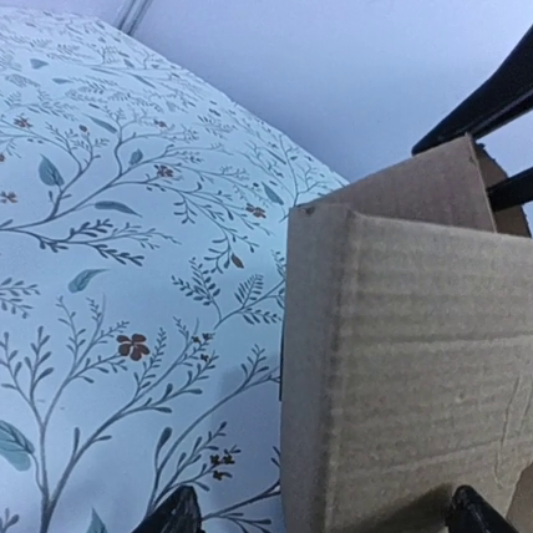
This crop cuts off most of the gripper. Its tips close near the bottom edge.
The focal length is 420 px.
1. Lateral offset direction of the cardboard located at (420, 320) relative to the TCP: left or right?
right
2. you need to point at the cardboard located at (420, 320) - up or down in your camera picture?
up
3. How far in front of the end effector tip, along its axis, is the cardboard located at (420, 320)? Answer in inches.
0.3
